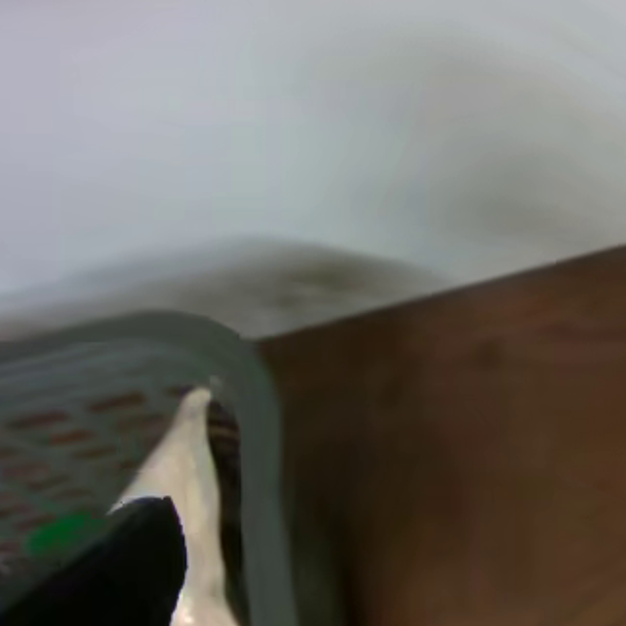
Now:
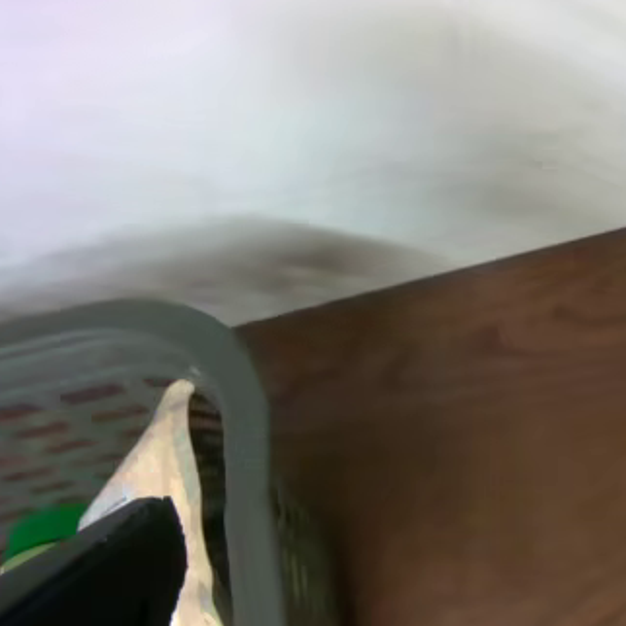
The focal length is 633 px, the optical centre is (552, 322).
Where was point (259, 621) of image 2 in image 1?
[274, 618]
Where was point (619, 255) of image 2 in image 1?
[617, 272]
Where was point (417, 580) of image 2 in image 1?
[420, 588]
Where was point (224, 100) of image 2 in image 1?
[239, 126]
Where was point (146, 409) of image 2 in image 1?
[165, 417]
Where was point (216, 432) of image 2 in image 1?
[232, 440]
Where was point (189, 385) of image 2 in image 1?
[207, 394]
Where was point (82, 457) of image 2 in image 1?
[104, 465]
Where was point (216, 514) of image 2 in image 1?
[233, 519]
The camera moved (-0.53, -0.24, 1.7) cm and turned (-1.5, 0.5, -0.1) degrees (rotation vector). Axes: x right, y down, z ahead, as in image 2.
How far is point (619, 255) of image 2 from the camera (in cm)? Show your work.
In image 1: (617, 272)
Lens distortion: small
With the camera's turn undone = (617, 272) rotated by (1.5, -0.5, 0.1) degrees = (612, 255)
Shift in x = 612 − 619 = -7 px, too small to triangulate
Depth by eye ≈ 62.6 cm
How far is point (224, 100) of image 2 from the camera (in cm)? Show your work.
In image 1: (239, 126)
Lens distortion: small
With the camera's turn undone = (239, 126) rotated by (1.5, -0.5, 0.1) degrees = (230, 106)
Shift in x = 230 − 224 = 6 px, too small to triangulate
Depth by eye ≈ 37.6 cm
